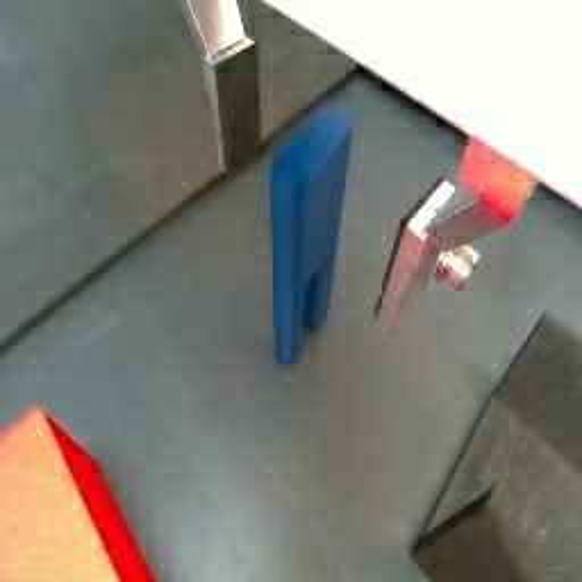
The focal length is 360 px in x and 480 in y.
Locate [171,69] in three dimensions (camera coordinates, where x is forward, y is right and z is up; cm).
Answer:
(24.2, -7.7, 11.5)

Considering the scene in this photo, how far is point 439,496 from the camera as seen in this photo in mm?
171

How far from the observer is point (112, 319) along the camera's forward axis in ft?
0.709

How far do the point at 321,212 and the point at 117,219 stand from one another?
0.149 m

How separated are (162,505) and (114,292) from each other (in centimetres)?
10.7

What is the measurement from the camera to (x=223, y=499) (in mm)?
171

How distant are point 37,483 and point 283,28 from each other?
279 millimetres

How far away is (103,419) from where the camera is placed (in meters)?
0.188

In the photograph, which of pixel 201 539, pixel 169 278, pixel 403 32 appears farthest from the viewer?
pixel 169 278

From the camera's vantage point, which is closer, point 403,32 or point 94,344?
point 403,32

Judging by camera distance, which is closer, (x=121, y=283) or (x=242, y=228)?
(x=121, y=283)

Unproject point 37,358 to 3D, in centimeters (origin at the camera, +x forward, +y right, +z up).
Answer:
(20.4, -14.3, -2.8)

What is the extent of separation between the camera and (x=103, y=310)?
0.219 metres

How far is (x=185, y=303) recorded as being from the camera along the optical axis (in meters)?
0.222

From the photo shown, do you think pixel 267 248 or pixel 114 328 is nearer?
pixel 114 328

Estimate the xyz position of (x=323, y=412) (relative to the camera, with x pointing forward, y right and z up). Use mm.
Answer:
(190, 21, -48)

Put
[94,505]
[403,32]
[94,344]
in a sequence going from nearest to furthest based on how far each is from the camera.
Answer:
[403,32], [94,505], [94,344]

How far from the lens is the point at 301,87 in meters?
0.298

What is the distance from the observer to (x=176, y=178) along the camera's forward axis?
0.810 feet

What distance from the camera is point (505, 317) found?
0.713 feet

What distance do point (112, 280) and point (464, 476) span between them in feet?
0.717

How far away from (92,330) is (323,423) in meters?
0.143

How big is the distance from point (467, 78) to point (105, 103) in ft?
0.724
